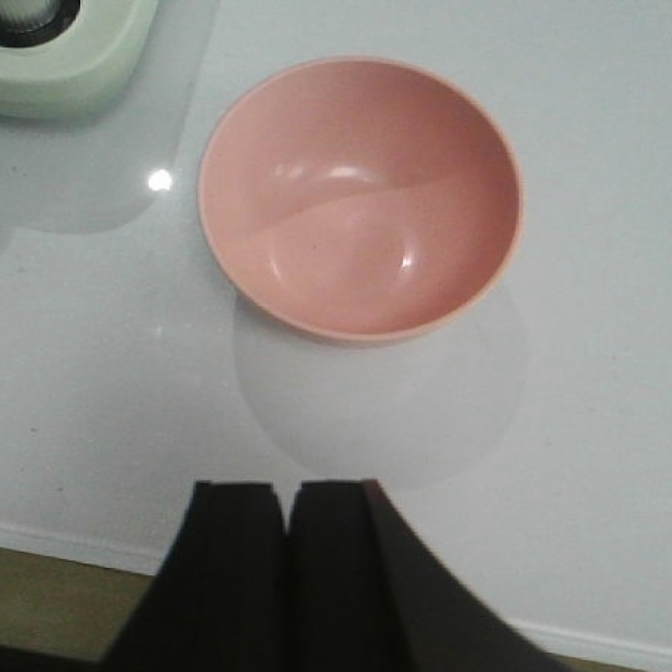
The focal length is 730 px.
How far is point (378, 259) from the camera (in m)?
0.346
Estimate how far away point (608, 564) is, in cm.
31.0
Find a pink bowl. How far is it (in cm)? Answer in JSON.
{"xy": [362, 204], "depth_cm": 35.7}
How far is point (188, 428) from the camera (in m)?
0.328
